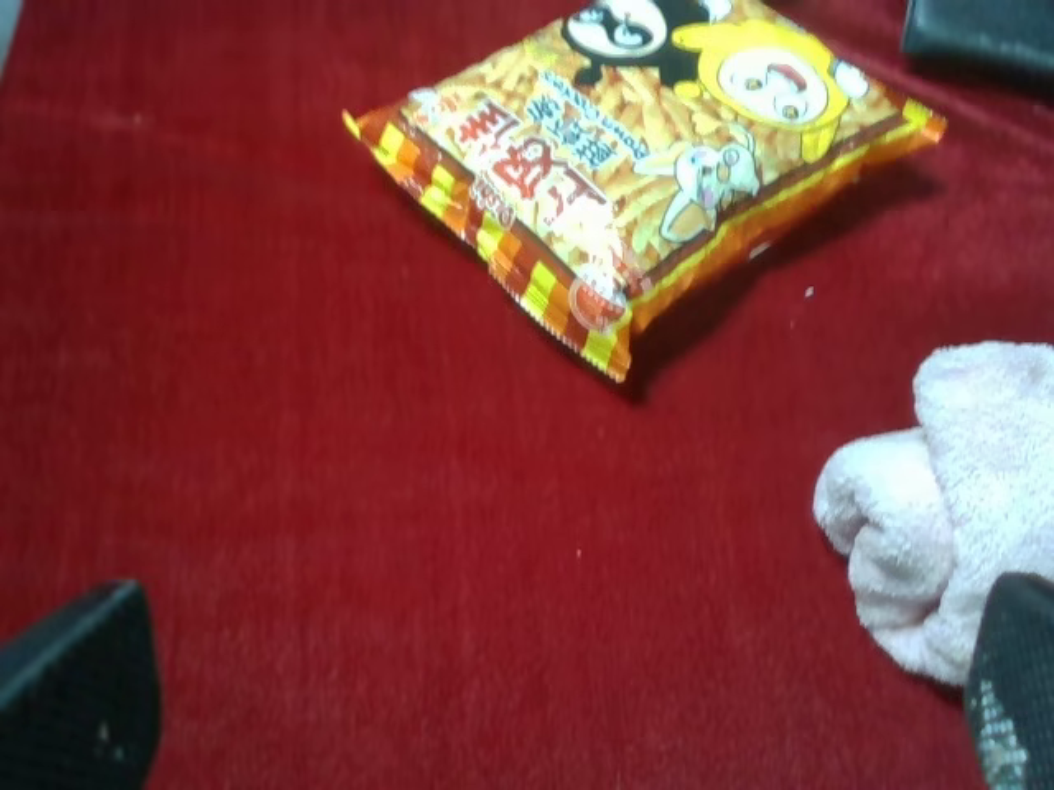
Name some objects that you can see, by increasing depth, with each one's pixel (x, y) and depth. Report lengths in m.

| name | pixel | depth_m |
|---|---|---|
| pink towel | [926, 519] | 0.305 |
| yellow snack bag | [603, 165] | 0.393 |

